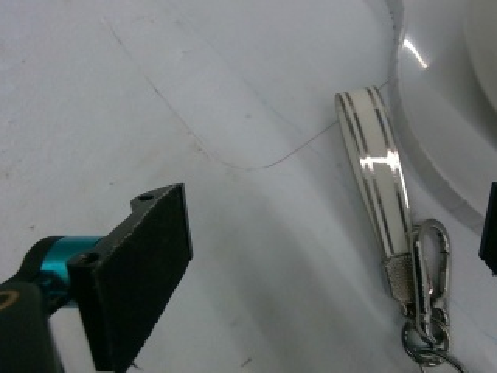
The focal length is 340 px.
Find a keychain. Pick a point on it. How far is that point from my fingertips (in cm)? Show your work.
Where the fingertips would meet: pixel (326, 205), depth ≈ 11.2 cm
Keychain: pixel (371, 148), depth ≈ 13.4 cm
Forward = object depth − fingertip depth = 13.4 − 11.2 = 2.2 cm
Right of the fingertips ≈ 2.0 cm
Down from the fingertips ≈ -2.1 cm
Straight-line distance = √(forward² + right² + down²) = √(2.2² + 2.0² + (-2.1)²) = 3.6 cm
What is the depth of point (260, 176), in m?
0.15
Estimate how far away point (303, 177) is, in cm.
15.0
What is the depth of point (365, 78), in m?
0.16
